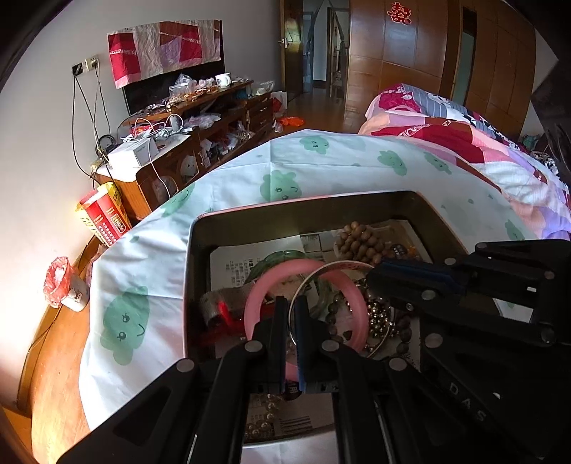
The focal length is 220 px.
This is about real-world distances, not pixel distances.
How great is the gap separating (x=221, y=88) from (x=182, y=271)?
134.6cm

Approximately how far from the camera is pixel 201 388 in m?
0.060

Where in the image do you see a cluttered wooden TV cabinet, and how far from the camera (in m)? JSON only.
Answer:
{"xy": [200, 142], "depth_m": 1.061}

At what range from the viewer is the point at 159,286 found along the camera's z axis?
0.507 feet

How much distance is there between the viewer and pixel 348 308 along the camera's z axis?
0.148m

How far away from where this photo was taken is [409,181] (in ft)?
0.854

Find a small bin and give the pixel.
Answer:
(62,281)

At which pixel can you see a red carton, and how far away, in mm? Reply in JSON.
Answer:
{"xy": [104, 217], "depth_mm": 782}

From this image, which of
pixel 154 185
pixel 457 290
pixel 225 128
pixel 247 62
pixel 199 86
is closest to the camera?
pixel 457 290

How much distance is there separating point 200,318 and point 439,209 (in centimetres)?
28.4

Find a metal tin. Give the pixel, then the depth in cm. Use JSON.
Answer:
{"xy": [306, 210], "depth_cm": 17.4}

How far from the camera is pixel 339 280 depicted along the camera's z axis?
142 millimetres

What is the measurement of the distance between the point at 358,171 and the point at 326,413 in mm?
270

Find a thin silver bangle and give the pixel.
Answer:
(335, 266)

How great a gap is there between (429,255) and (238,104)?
5.221ft

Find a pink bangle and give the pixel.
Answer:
(266, 285)

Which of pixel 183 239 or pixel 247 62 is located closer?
pixel 183 239

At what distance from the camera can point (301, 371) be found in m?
0.069

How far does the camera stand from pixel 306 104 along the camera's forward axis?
8.771 ft

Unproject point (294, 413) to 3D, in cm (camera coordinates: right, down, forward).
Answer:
(0.4, 10.1, 10.5)

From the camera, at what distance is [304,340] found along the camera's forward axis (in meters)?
0.079

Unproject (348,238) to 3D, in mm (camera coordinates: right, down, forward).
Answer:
(49, -6, 173)

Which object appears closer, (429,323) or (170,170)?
(429,323)
